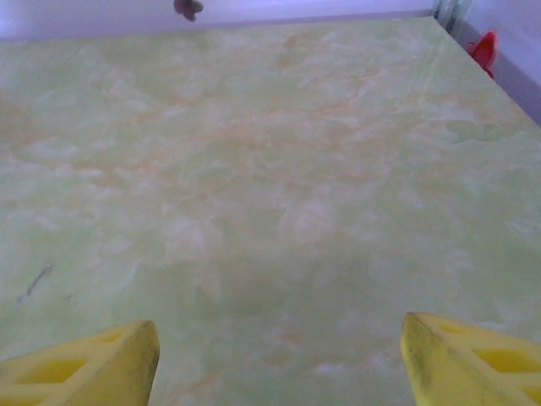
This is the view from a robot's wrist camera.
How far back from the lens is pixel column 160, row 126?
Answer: Approx. 26.8 centimeters.
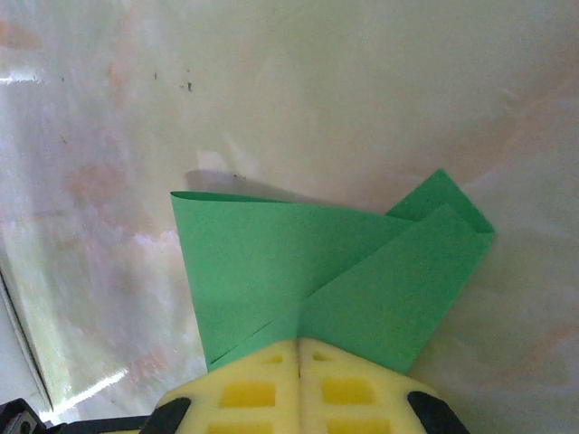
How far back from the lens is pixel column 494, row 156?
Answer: Approx. 5.4 centimeters.
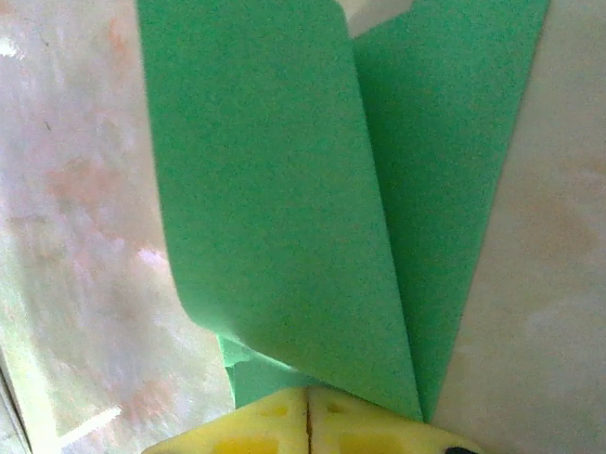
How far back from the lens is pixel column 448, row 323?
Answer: Approx. 6.6 centimeters.
